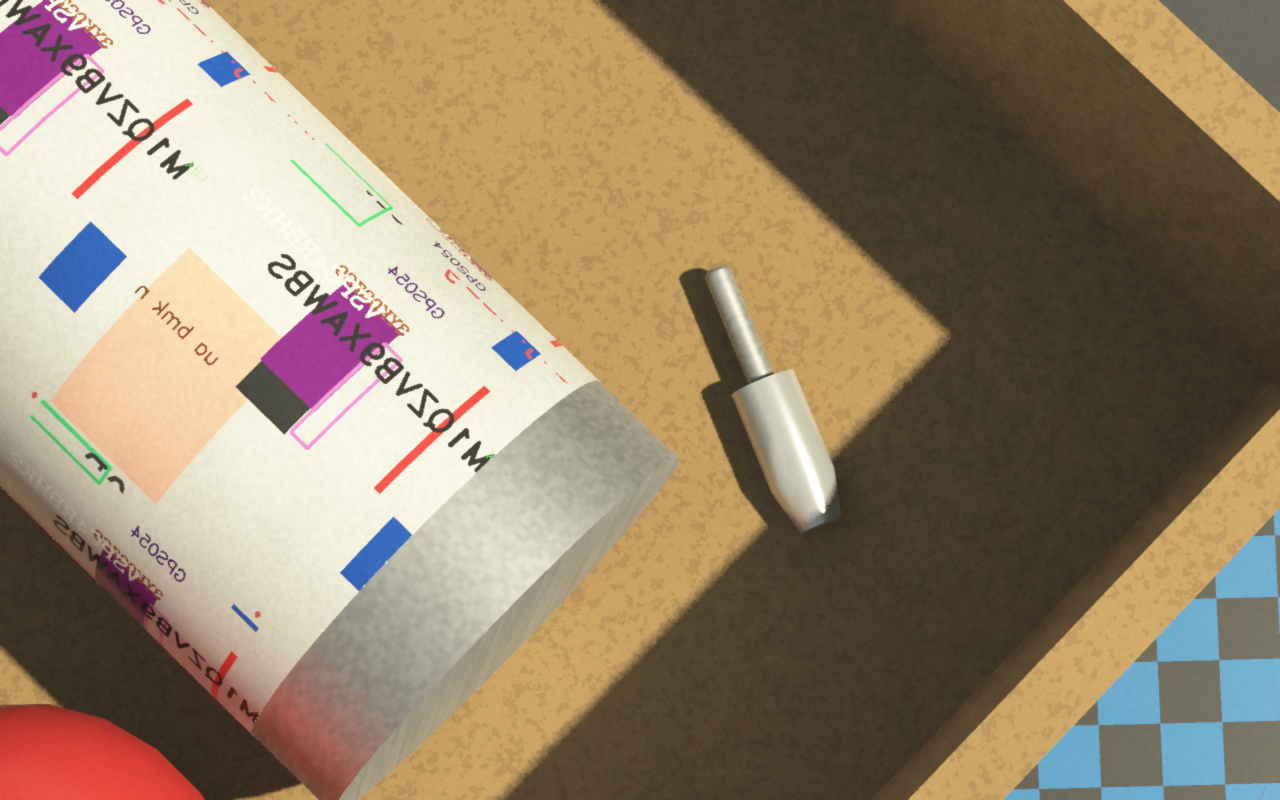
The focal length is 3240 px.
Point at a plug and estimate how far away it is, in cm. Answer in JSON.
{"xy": [777, 418], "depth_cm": 46.4}
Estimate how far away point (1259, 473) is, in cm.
40.0
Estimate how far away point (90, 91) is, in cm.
41.4
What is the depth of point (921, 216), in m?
0.478
